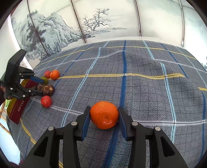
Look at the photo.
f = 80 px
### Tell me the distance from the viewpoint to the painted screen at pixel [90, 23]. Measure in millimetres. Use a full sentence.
In camera coordinates, the painted screen at pixel [90, 23] has a depth of 498 millimetres.

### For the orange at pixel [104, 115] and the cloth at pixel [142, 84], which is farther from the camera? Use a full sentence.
Between the orange at pixel [104, 115] and the cloth at pixel [142, 84], the greater distance from the camera belongs to the cloth.

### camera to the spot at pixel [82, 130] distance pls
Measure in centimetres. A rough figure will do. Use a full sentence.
The distance from the camera to the spot at pixel [82, 130] is 7 centimetres.

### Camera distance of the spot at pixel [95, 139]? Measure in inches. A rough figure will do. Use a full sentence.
The camera is separated from the spot at pixel [95, 139] by 4 inches.

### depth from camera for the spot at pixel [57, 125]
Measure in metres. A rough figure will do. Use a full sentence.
Measured from the camera, the spot at pixel [57, 125] is 0.13 metres away.

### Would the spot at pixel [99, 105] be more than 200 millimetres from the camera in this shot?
Nope

